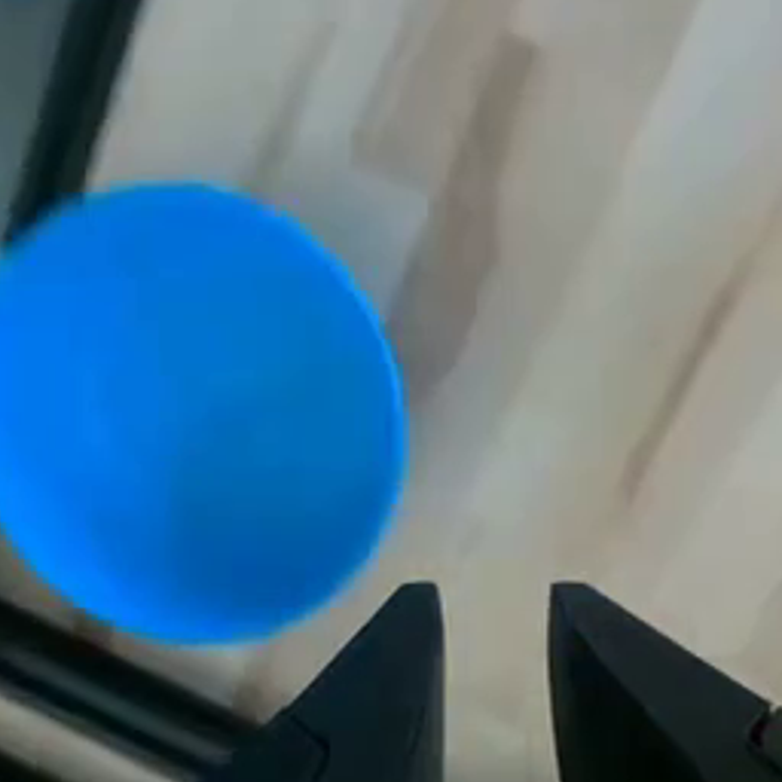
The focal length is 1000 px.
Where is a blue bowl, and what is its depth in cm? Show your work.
Pixel: (178, 380)
Endpoints: (54, 219), (314, 607)
Size in pixels = √((314 − 54)² + (607 − 219)²) = 467 px
Physical size ≈ 11.8 cm
Distance from the camera = focal length × physical size / size in pixels = 1000 × 11.8 / 467 = 25.3 cm
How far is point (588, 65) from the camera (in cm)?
25.8
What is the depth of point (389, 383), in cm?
25.3
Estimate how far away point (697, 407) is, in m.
0.273
